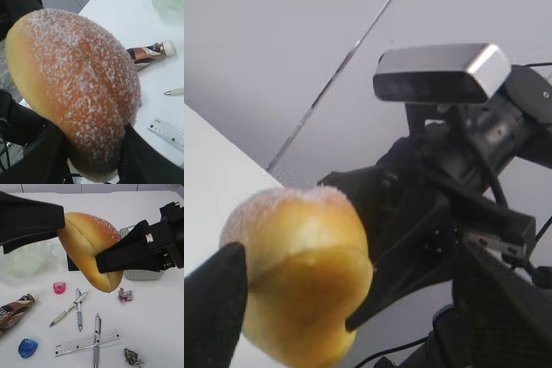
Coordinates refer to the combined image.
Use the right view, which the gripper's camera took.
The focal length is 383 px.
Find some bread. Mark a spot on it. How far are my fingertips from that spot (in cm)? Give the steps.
Where the fingertips would meet: at (350, 268), depth ≈ 12.0 cm
Bread: at (300, 275), depth ≈ 11.2 cm
Ahead = object depth - fingertip depth = 11.2 - 12.0 = -0.8 cm
Right of the fingertips ≈ -1.5 cm
Down from the fingertips ≈ 0.0 cm
Straight-line distance = √(ahead² + right² + down²) = √((-0.8)² + (-1.5)² + 0.0²) = 1.7 cm
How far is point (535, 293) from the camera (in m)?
0.087
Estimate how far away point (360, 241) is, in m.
0.125
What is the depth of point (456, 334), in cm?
43.9
